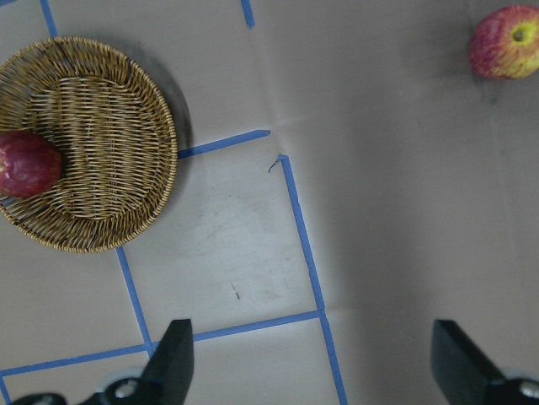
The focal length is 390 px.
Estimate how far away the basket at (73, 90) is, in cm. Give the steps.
Physical span ≈ 23.9 cm
Edges: (88, 40), (88, 251)
Apparent span = 251 − 40 = 211 px
Depth = focal length × physical span ÷ apparent span = 390 × 23.9 ÷ 211 = 44.2 cm
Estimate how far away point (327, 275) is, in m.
0.484
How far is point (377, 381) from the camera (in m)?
0.501
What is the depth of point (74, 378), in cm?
54.2
